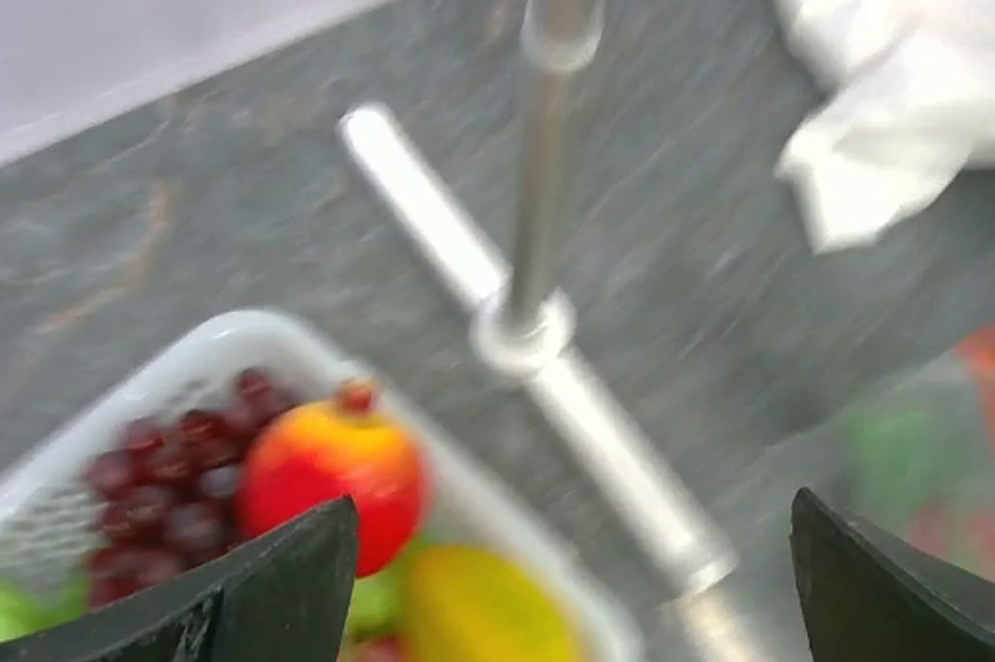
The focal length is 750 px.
Q1. How much further along its pointing direction must the tool tip go to reach the level of the basket near [23, 530]? No need to be exact.
A1. Roughly 9 cm.

Q2. Relative to the gripper, how far over to the left or right is the basket near [23, 530]? No need to be exact.
A2. 24 cm left.

